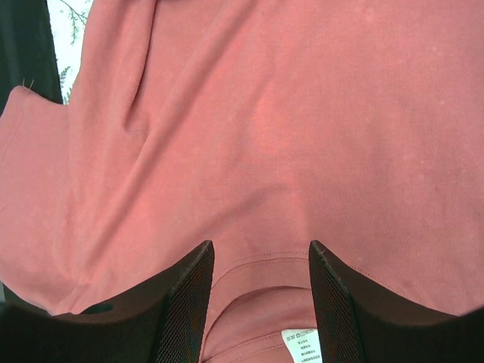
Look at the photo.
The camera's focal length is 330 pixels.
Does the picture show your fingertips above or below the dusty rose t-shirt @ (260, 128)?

The fingertips appear below the dusty rose t-shirt @ (260, 128) in the picture.

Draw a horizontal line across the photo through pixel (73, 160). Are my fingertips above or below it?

In the photo, the fingertips are below pixel (73, 160).

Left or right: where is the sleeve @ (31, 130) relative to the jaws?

Going by the photo, left.

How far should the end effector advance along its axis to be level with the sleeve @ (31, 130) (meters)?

0.178 meters forward.

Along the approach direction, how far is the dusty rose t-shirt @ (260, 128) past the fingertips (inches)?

4.5 inches ahead.

